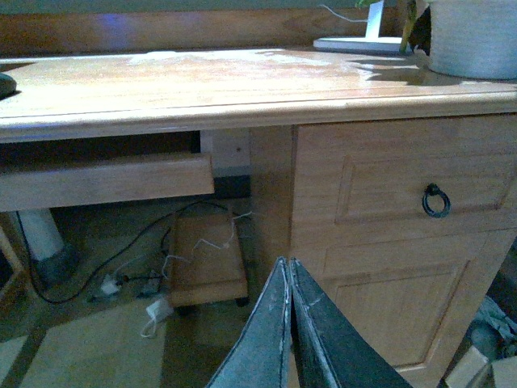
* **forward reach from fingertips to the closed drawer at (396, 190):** 30.4 centimetres
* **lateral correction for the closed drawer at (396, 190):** right
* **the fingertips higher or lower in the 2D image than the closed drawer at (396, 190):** lower
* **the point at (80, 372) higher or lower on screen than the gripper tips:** lower
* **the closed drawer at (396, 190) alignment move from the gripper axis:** right: 17.6 centimetres; down: 13.8 centimetres
